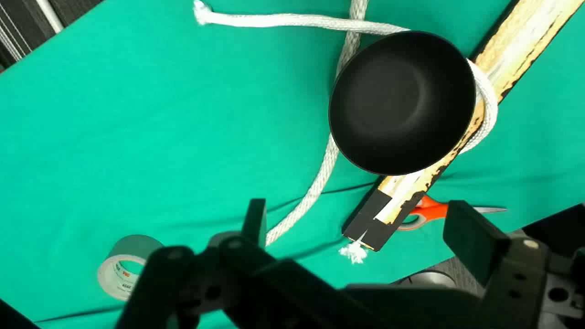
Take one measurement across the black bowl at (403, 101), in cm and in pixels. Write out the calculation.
Actual size ≈ 17.0 cm
Edges: (335, 141), (469, 67)
Size in pixels = √((469 - 335)² + (141 - 67)²) = 153 px
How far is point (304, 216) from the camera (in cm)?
53.4
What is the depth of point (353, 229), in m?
0.530
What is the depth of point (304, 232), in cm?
54.9
